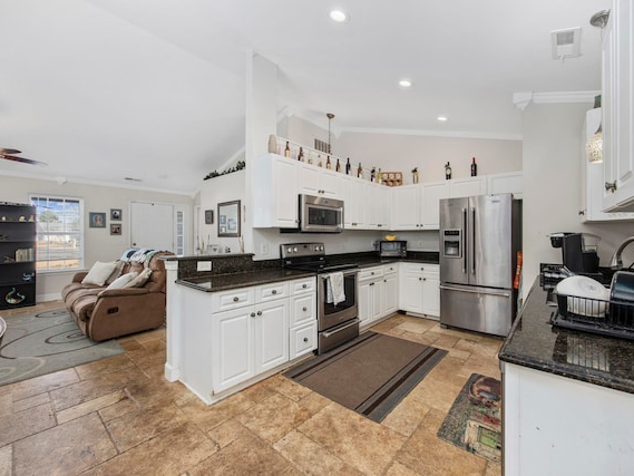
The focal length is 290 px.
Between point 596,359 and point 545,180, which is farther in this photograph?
point 545,180

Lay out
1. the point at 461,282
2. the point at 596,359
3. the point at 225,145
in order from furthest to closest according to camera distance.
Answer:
the point at 225,145, the point at 461,282, the point at 596,359

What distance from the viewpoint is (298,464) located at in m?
1.65

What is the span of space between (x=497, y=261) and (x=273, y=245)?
2.76m

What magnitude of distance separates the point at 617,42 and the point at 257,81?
2.95 meters

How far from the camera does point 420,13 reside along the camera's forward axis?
2.06m

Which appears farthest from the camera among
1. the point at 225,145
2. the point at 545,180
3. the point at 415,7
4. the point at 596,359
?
the point at 225,145

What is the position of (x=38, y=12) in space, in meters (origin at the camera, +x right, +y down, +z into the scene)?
(-2.46, -1.98, 2.55)

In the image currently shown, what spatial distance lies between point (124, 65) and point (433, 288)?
4893mm

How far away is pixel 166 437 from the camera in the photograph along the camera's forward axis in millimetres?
1884

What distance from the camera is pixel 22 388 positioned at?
251 cm

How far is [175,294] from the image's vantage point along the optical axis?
2620mm

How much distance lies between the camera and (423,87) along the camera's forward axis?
10.3 ft

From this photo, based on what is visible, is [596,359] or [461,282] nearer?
[596,359]

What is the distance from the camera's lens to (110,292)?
3.60 meters

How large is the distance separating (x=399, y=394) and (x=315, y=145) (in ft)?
11.4

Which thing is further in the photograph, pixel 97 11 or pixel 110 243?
pixel 110 243

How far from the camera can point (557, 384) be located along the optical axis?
86 cm

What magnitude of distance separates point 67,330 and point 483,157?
646 centimetres

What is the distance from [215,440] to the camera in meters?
1.85

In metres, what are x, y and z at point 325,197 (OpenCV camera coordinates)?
(0.11, -0.51, 3.64)

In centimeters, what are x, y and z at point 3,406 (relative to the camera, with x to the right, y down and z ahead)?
(-243, 131, 225)

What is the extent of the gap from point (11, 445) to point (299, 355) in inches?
80.8
